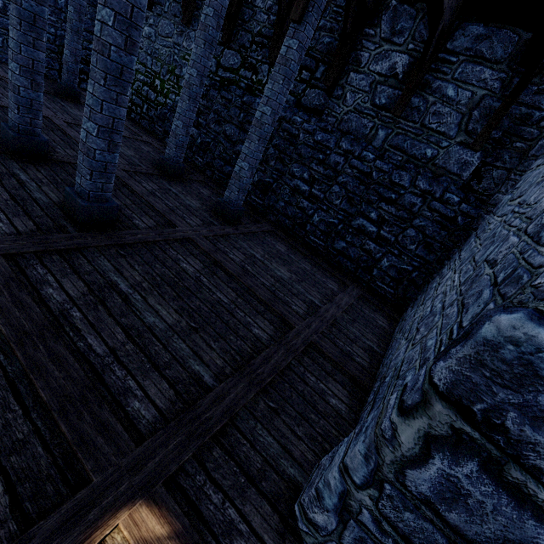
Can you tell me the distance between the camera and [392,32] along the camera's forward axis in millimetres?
6418

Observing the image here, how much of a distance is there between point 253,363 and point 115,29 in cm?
417

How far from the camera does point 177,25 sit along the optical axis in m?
9.82

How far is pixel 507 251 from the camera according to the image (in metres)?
2.73

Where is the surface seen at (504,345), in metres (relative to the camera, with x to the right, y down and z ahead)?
(0.97, 0.31, 1.14)

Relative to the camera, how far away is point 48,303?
9.16ft

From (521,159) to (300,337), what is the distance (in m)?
5.93

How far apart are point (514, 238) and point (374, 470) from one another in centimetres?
276

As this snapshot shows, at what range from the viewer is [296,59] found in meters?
5.40

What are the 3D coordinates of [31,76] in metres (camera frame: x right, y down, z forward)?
(-4.01, -3.26, 4.53)

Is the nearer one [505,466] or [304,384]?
[505,466]

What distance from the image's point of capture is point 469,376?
122 centimetres

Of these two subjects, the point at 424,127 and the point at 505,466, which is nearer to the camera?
the point at 505,466

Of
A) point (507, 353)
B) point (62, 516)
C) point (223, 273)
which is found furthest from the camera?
point (223, 273)

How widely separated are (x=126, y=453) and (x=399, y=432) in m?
1.92

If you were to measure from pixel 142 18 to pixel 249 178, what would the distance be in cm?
355

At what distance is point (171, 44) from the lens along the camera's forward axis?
10.1 metres

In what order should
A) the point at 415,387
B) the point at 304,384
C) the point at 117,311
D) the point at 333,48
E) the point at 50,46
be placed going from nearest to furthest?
the point at 415,387 → the point at 117,311 → the point at 304,384 → the point at 333,48 → the point at 50,46

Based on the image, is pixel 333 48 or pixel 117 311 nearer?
pixel 117 311

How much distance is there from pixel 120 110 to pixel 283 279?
3.77m

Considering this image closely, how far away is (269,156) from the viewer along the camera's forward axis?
26.9 ft

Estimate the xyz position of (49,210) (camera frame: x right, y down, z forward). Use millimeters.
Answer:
(-3317, -920, 4059)

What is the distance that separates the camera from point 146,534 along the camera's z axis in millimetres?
1726
